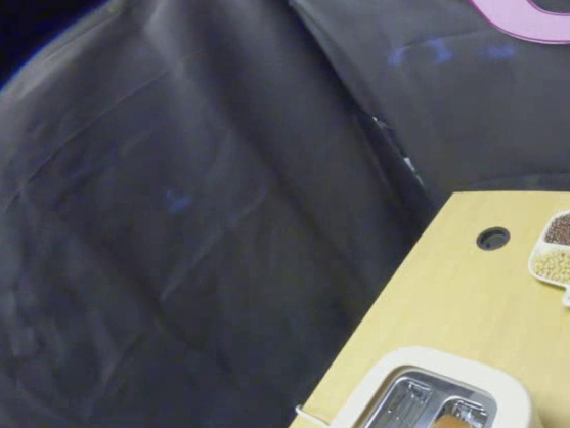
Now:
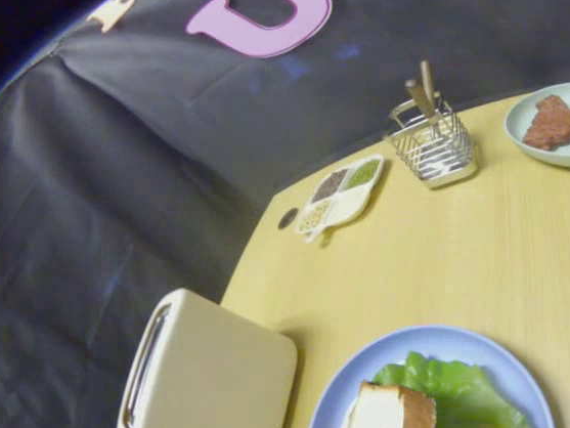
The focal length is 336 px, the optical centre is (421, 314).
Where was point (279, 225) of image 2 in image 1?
[478, 242]
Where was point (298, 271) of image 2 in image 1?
[533, 330]
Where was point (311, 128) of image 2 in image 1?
[545, 138]
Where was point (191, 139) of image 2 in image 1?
[381, 88]
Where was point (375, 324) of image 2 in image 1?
out of view
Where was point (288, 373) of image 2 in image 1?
out of view
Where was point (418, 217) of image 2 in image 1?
out of view
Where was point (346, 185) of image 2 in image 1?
out of view
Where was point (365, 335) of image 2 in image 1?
out of view
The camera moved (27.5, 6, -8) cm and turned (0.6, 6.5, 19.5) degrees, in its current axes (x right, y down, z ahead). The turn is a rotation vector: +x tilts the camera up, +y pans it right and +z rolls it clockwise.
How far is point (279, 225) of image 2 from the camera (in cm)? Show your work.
Match in image 1: (478, 242)
Lens distortion: too large to triangulate
Depth ≈ 61.2 cm
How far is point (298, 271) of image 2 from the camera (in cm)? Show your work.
Match in image 1: (533, 330)
Lens distortion: too large to triangulate
Depth ≈ 47.7 cm
